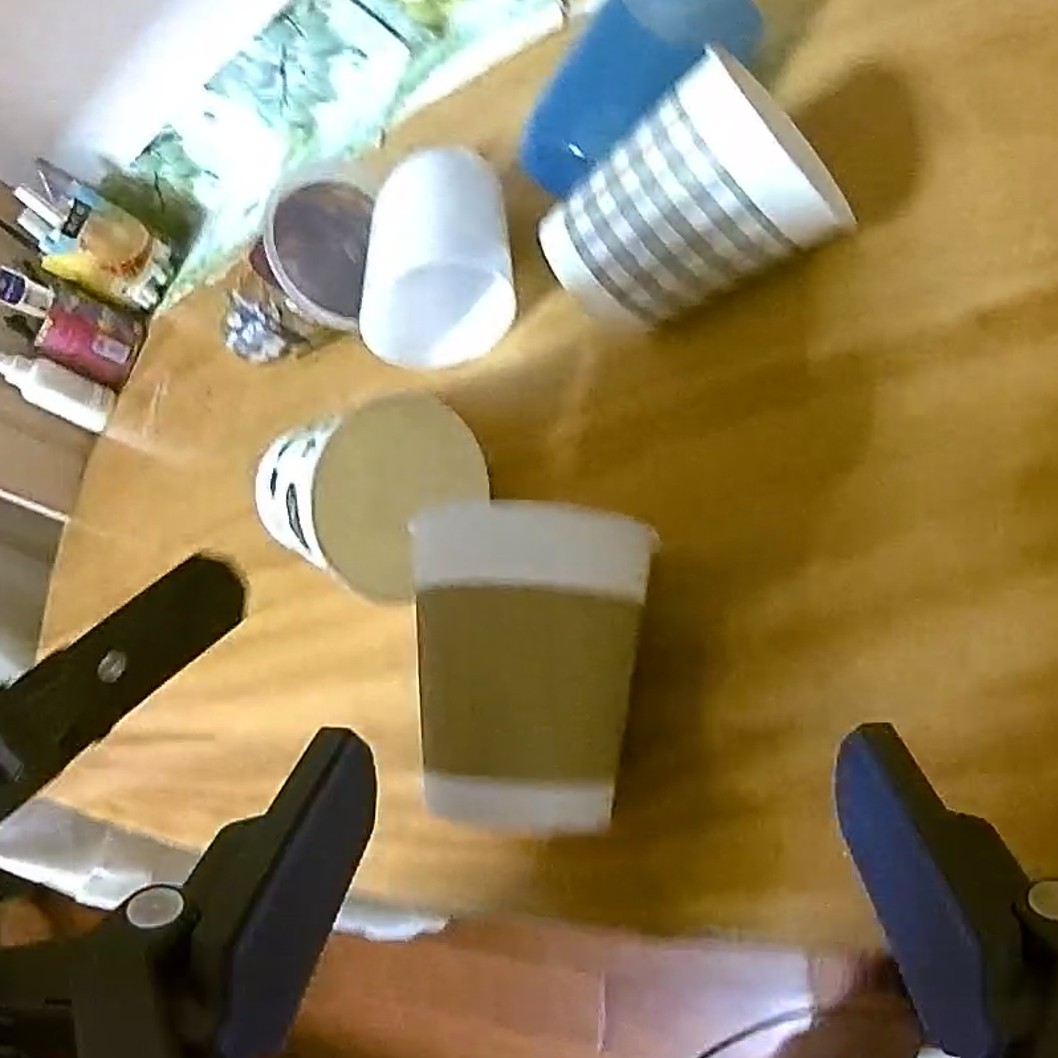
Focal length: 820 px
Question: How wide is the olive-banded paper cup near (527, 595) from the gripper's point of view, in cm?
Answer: 5.8 centimetres or so.

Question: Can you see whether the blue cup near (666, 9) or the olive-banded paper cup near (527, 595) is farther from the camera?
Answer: It would be the blue cup.

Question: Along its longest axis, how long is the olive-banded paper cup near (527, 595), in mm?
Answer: 86 millimetres end to end.

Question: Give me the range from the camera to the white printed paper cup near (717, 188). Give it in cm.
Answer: That's 21.8 centimetres.

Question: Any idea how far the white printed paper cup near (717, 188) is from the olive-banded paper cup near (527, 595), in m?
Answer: ~0.126 metres

